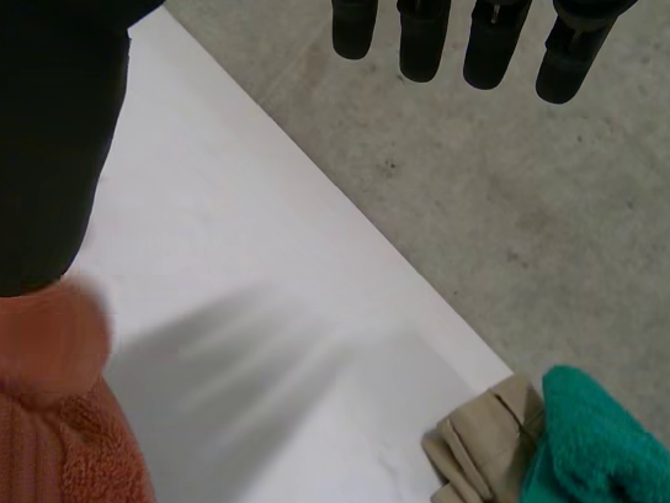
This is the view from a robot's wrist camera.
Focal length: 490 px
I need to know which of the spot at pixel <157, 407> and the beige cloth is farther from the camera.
The beige cloth.
